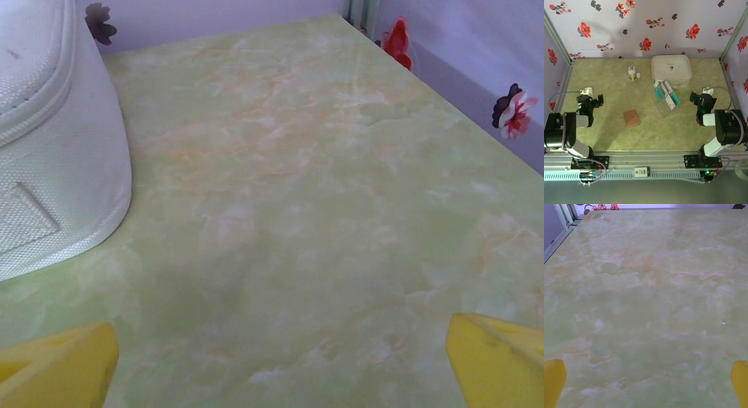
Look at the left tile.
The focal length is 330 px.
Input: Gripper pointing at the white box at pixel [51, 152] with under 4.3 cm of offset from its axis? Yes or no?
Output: No
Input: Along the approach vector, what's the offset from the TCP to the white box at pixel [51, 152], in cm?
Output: 7.1 cm
